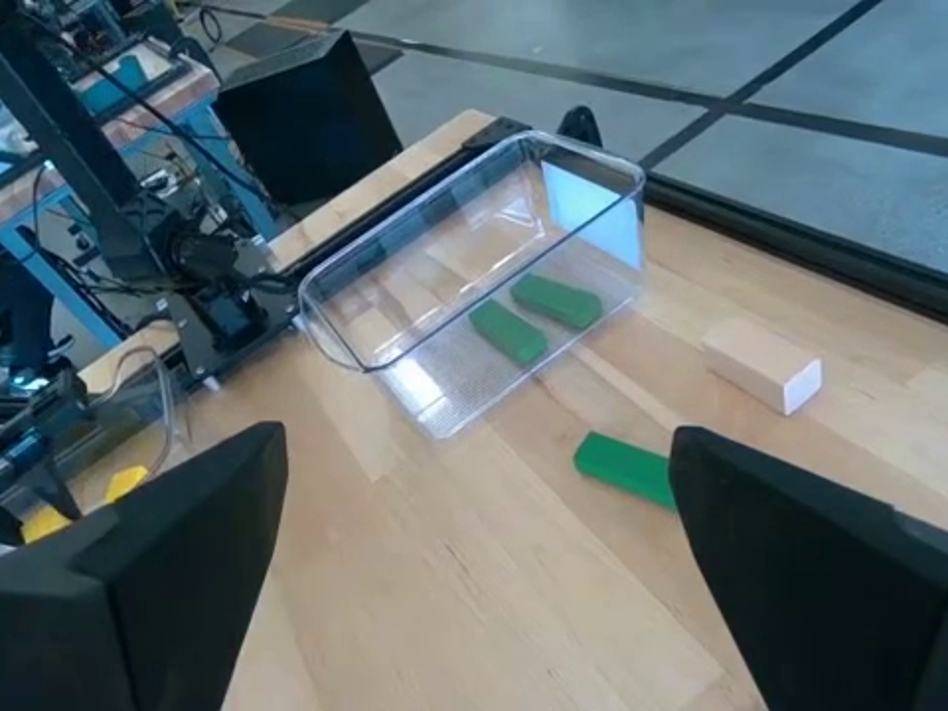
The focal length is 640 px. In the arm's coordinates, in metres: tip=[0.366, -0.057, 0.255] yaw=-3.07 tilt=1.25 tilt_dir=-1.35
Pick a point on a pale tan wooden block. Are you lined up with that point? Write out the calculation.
Pale tan wooden block: pixel (757, 358)
Spot straight below the gripper: below the picture
Gap right in the picture ≈ 0.108 m
Gap up in the picture ≈ 0.212 m
Picture right, in the arm's axes = (cos(yaw), sin(yaw)) = (cos(-3.07), sin(-3.07)) = (-0.997, -0.072)
Picture up, in the arm's axes = (-sin(yaw), cos(yaw)) = (0.072, -0.997)
Move = gap right × picture right + gap up × picture up = 0.108 × (-0.997, -0.072) + 0.212 × (0.072, -0.997) = (-0.092, -0.219) m
New position = tip + move = (0.366, -0.057) + (-0.092, -0.219) = (0.274, -0.276) m
Distance to move = √((-0.092)² + (-0.219)²) = 0.238 m
Lined up (within 0.02 m)? 0.238 ≥ 0.02, so no
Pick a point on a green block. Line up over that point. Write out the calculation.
Green block: pixel (514, 336)
Spot straight below the gripper: below the picture
Gap right in the picture ≈ -0.029 m
Gap up in the picture ≈ 0.274 m
Picture right, in the arm's axes = (cos(yaw), sin(yaw)) = (cos(-3.07), sin(-3.07)) = (-0.997, -0.072)
Picture up, in the arm's axes = (-sin(yaw), cos(yaw)) = (0.072, -0.997)
Move = gap right × picture right + gap up × picture up = -0.029 × (-0.997, -0.072) + 0.274 × (0.072, -0.997) = (0.049, -0.271) m
New position = tip + move = (0.366, -0.057) + (0.049, -0.271) = (0.415, -0.328) m
Distance to move = √(0.049² + (-0.271)²) = 0.275 m
Already lined up (within 0.02 m)? 0.275 ≥ 0.02, so no
